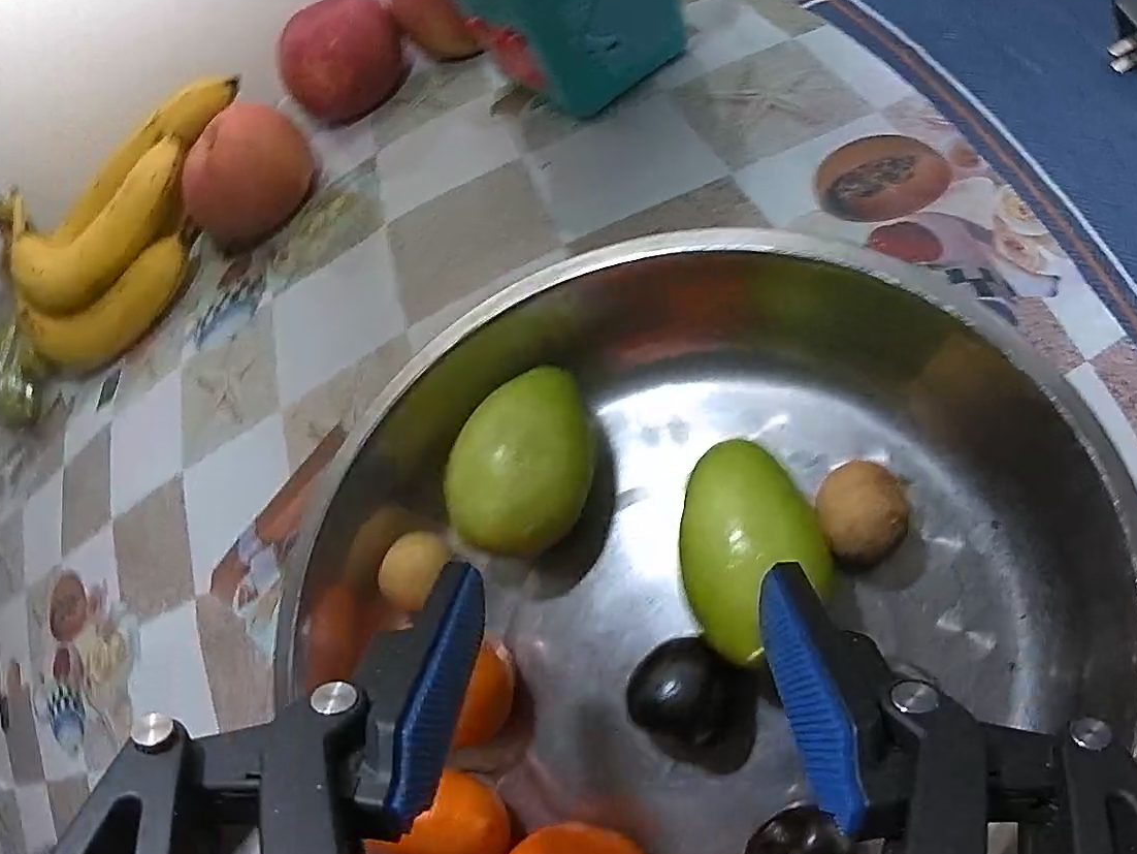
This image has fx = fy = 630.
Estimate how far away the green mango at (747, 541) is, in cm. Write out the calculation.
Real size: about 3.4 cm
Opposite edges: (687, 597), (799, 493)
Apparent size = sqrt((799 - 687)^2 + (597 - 493)^2) = 153 px
Depth = focal length * real size / apparent size = 630 * 3.4 / 153 = 14.0 cm
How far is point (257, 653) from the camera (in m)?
0.193
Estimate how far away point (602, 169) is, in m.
0.231
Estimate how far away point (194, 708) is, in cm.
19.2
